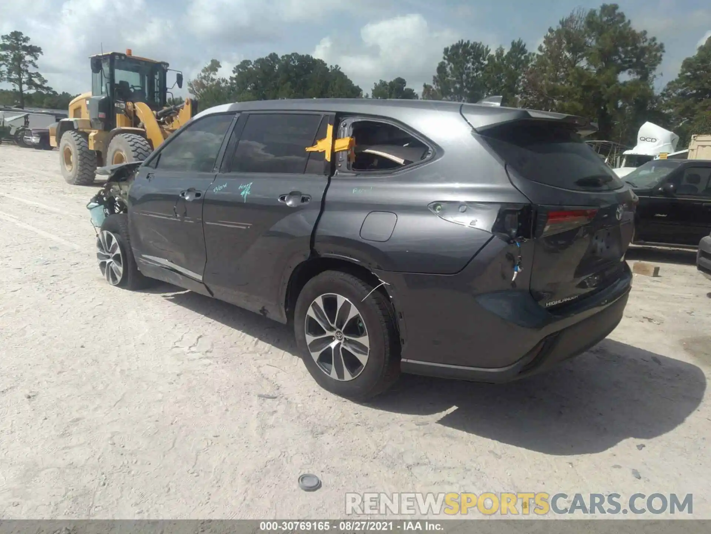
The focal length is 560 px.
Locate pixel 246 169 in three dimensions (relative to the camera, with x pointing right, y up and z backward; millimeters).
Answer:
(-798, 713, -4137)

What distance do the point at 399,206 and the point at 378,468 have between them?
141cm

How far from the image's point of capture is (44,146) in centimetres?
3061

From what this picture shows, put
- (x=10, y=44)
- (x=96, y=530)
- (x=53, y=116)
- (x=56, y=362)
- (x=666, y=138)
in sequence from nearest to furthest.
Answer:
(x=96, y=530) → (x=56, y=362) → (x=666, y=138) → (x=53, y=116) → (x=10, y=44)

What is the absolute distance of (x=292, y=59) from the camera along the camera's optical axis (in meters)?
68.2

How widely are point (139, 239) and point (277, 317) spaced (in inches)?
77.7

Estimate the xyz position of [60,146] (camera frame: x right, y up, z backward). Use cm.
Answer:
(-804, 329, -1539)

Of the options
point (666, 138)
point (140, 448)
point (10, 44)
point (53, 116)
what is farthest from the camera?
point (10, 44)

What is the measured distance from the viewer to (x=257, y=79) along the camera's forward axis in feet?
211

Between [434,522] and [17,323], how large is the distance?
3.84 m

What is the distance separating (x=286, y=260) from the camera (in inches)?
145

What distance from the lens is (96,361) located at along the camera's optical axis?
403cm

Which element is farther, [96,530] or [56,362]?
[56,362]

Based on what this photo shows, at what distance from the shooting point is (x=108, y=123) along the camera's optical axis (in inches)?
547

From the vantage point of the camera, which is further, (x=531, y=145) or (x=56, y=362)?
(x=56, y=362)

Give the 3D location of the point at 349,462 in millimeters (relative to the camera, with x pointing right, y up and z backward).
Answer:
(-32, -1031, -2975)

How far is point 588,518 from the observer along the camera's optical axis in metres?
2.63

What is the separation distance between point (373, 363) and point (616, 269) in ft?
5.56

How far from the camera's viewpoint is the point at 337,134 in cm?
368

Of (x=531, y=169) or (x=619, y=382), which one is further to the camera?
(x=619, y=382)

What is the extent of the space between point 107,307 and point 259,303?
1.90 m

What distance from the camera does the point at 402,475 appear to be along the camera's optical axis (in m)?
2.89

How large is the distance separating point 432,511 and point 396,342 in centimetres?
97
